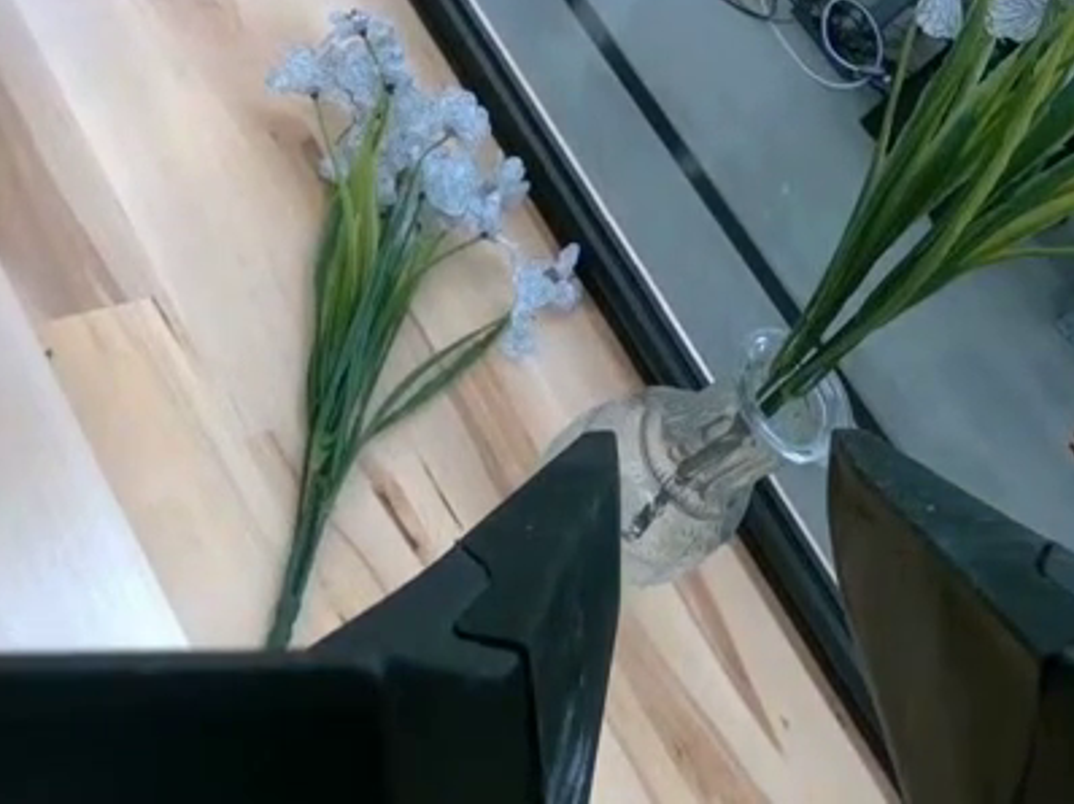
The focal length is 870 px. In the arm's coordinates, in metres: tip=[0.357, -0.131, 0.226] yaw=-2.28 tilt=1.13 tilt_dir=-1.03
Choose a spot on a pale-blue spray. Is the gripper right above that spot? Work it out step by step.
Pale-blue spray: at (376, 265)
Going straight down, the gripper lands at: (264, 778)
Gap right in the picture: about -0.010 m (measured in the arm's xy plane; from this camera angle, the point appears right of the landing spot)
Gap up in the picture: about 0.182 m
Picture right, in the arm's axes = (cos(yaw), sin(yaw)) = (cos(-2.28), sin(-2.28)) = (-0.651, -0.759)
Picture up, in the arm's axes = (-sin(yaw), cos(yaw)) = (0.759, -0.651)
Move = gap right * picture right + gap up * picture up = -0.010 * (-0.651, -0.759) + 0.182 * (0.759, -0.651) = (0.145, -0.111) m
Goal = tip + move = (0.357, -0.131) + (0.145, -0.111) = (0.502, -0.242) m
Distance to move = sqrt(0.145^2 + (-0.111)^2) = 0.183 m
Lined up (within 0.02 m)? 0.183 >= 0.02, so no
